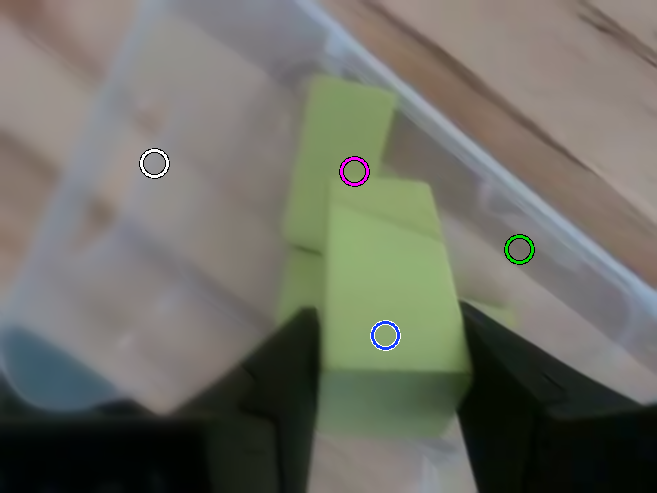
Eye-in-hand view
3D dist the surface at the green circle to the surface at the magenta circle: 7.5 cm.
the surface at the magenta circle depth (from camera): 15.6 cm.
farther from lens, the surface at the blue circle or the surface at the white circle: The surface at the white circle.
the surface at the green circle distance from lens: 17.5 cm.
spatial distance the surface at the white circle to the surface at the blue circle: 14.2 cm.
